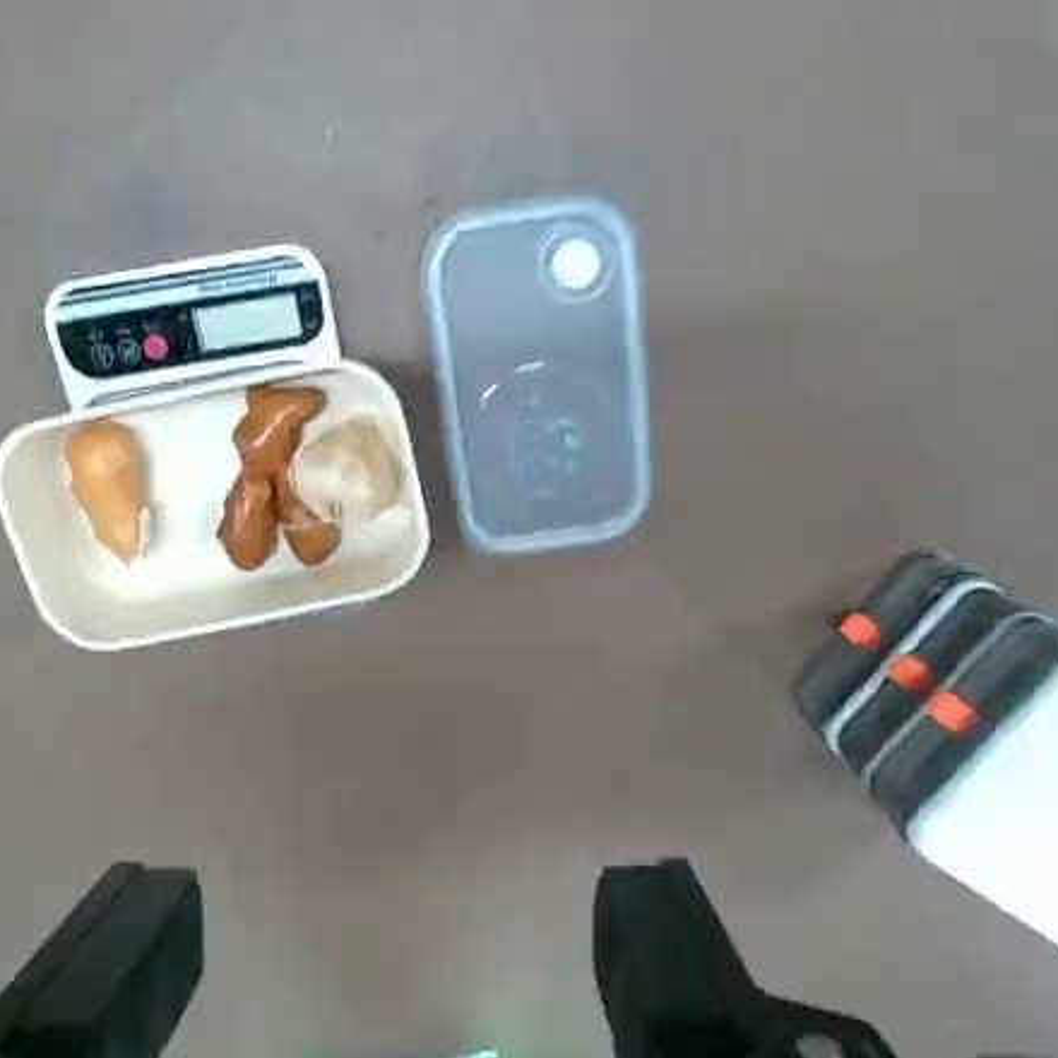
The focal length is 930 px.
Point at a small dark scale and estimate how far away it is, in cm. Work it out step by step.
Pixel: (188, 318)
Endpoints: (51, 347), (330, 296)
Size in the image = sqrt((330 - 51)^2 + (347 - 296)^2) = 284 px
True size: about 14.9 cm
Depth = focal length * true size / size in the image = 930 * 14.9 / 284 = 48.8 cm
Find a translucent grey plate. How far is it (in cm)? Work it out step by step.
Pixel: (537, 385)
Endpoints: (524, 204), (558, 546)
Size in the image = sqrt((558 - 524)^2 + (546 - 204)^2) = 344 px
True size: about 19.2 cm
Depth = focal length * true size / size in the image = 930 * 19.2 / 344 = 51.9 cm
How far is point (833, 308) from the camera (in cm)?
52.0
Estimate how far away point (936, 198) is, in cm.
50.2
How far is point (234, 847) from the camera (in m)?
0.627
